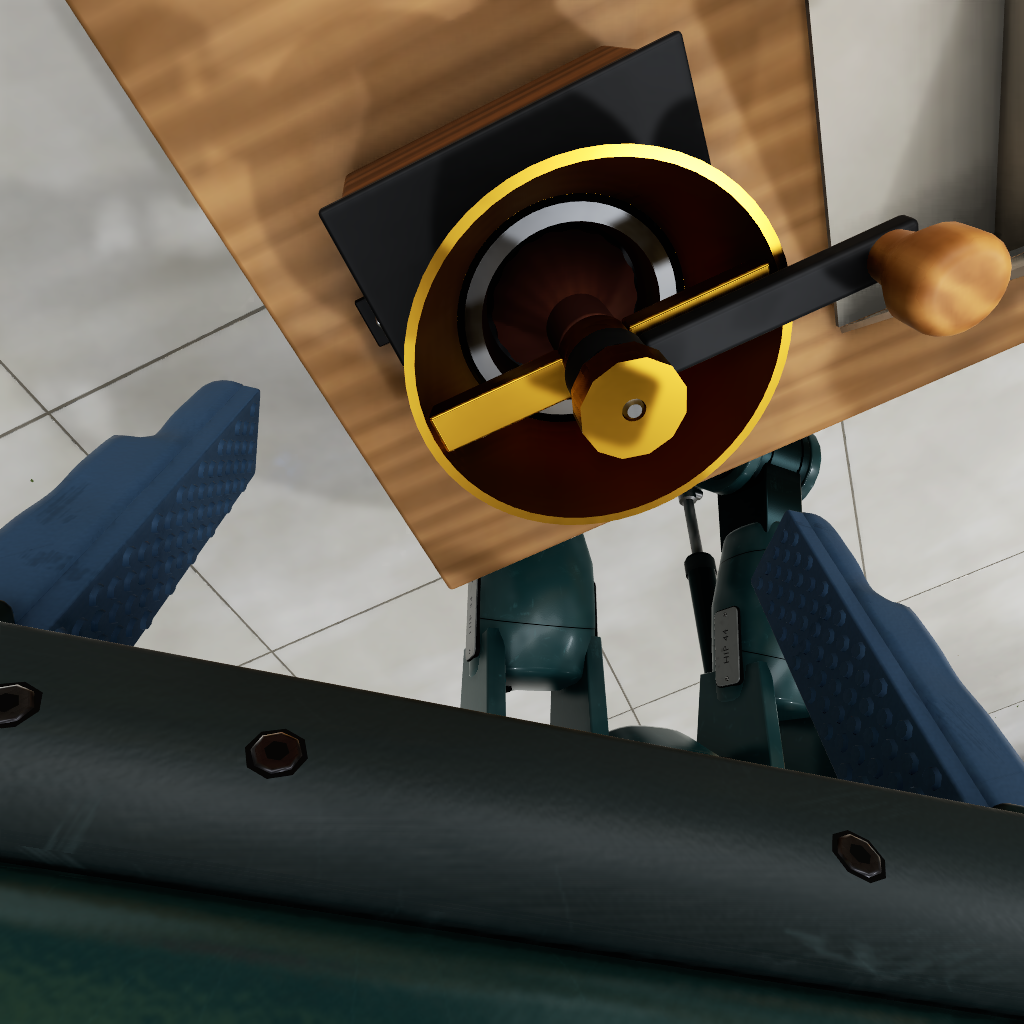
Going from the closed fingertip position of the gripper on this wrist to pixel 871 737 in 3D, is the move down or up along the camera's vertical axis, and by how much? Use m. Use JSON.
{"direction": "down", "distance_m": 0.039}

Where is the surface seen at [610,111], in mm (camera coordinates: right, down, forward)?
(32, -129, 231)

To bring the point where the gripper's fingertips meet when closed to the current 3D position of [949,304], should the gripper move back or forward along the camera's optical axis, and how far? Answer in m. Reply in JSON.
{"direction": "forward", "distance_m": 0.022}

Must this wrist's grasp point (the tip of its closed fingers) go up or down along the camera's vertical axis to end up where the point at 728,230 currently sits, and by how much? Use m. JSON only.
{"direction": "up", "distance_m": 0.079}

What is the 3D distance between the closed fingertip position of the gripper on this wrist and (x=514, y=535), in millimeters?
270

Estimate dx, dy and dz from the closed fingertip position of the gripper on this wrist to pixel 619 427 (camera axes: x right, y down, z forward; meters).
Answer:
(0.027, -0.018, 0.042)

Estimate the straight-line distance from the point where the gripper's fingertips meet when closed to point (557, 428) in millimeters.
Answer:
123

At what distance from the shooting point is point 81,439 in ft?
3.79

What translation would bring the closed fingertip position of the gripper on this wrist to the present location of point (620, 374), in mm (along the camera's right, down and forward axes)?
(26, -31, 33)

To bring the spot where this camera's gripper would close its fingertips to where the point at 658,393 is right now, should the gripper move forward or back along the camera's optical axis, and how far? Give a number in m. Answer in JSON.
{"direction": "forward", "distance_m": 0.038}

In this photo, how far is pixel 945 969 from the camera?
55 mm

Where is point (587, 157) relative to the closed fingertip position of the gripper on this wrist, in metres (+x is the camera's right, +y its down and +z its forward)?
(0.017, -0.087, 0.032)

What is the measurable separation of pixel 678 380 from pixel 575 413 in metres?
0.03

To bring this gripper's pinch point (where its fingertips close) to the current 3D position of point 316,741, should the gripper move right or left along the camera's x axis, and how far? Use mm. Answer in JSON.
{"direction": "left", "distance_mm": 18}

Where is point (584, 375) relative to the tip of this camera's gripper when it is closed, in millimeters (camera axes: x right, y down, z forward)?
(17, -32, 39)

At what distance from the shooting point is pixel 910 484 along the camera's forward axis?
1490 millimetres

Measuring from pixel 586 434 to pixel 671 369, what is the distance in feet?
0.09

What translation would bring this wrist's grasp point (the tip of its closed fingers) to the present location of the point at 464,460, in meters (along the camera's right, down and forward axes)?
(-0.018, -0.012, 0.084)

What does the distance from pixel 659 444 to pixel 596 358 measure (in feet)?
0.10

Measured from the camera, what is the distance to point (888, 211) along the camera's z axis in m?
0.34
